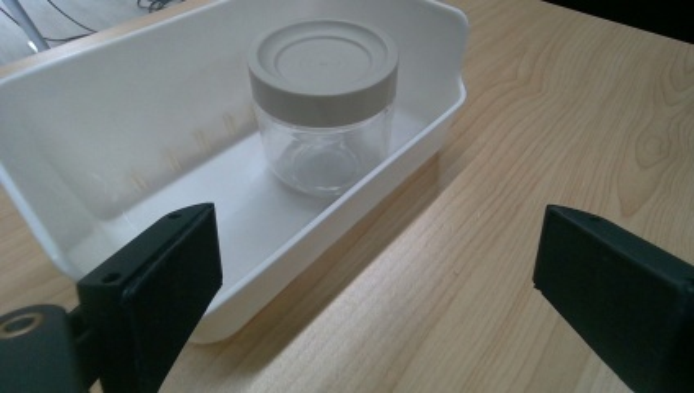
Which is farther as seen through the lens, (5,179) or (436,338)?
(436,338)

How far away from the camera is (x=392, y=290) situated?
19.9cm

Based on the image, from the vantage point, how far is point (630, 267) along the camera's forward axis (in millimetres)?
67

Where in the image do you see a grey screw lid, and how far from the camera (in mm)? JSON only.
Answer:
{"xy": [323, 56], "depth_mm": 193}

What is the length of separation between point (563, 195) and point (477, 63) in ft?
0.554

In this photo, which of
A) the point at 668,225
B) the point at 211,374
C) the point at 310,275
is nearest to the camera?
the point at 211,374

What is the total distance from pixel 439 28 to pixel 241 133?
159mm

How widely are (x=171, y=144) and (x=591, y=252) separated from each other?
0.241 metres

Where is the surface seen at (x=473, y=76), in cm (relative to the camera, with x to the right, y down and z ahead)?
(11.9, -11.4, 33.4)

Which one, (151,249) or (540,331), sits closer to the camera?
(151,249)

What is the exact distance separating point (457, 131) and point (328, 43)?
13.4 centimetres

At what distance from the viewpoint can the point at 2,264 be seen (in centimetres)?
20.8

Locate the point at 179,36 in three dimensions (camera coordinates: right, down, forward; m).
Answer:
(-0.101, -0.096, 0.211)

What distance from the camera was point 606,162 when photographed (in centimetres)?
26.4

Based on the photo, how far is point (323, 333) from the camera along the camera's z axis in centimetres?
18.4

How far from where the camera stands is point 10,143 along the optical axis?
0.164 m

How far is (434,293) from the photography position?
198 mm

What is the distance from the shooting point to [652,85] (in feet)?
1.069
